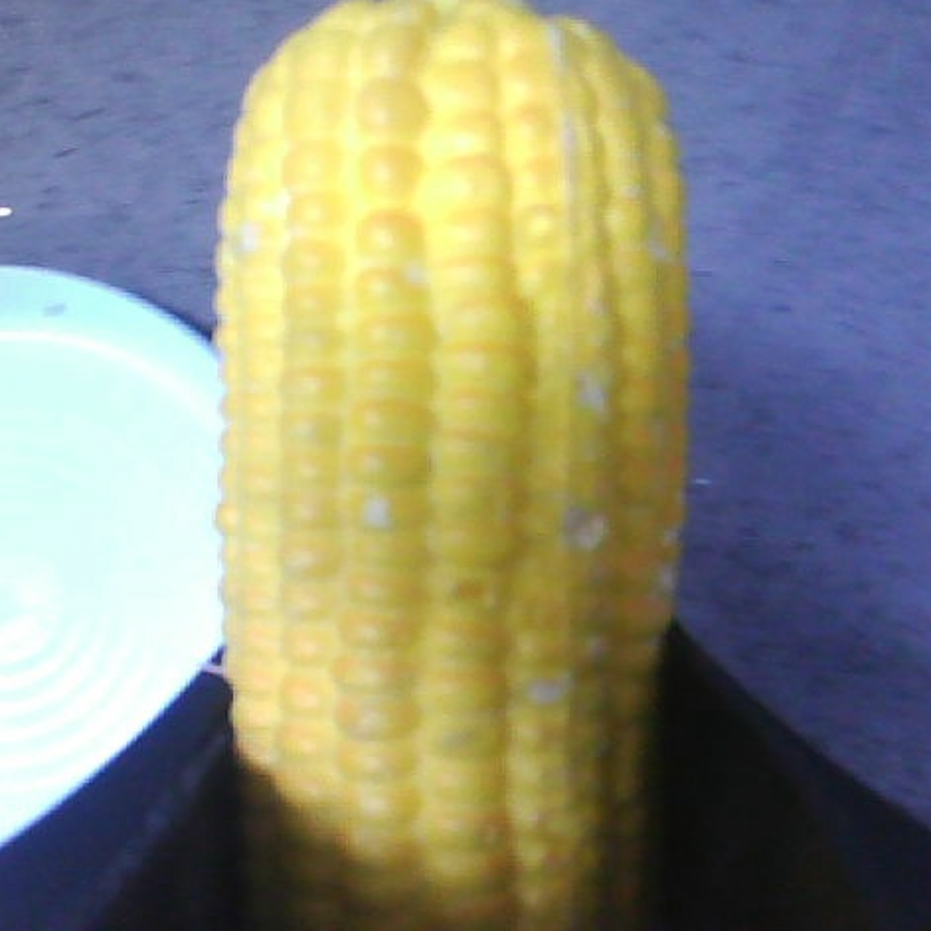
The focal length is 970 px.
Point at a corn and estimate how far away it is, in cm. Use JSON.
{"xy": [453, 319], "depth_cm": 8.0}
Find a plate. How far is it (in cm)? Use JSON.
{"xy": [14, 422], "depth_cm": 27.8}
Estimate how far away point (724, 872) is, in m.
0.07
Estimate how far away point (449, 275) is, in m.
0.08
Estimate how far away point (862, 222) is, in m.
0.29
